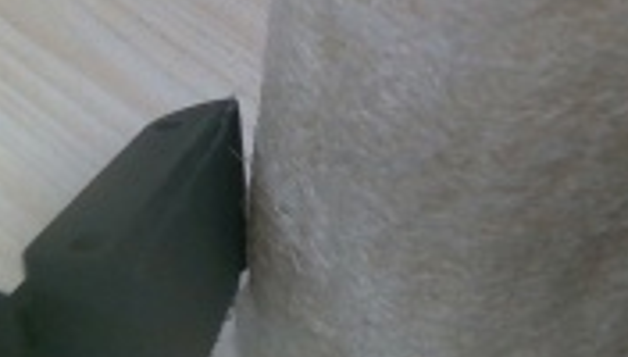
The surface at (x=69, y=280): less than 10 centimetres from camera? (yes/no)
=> yes
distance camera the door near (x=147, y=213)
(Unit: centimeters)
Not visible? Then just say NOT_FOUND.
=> NOT_FOUND
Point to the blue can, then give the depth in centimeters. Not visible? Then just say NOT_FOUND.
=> NOT_FOUND
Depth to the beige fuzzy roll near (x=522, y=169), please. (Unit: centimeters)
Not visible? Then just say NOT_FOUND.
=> 7.1
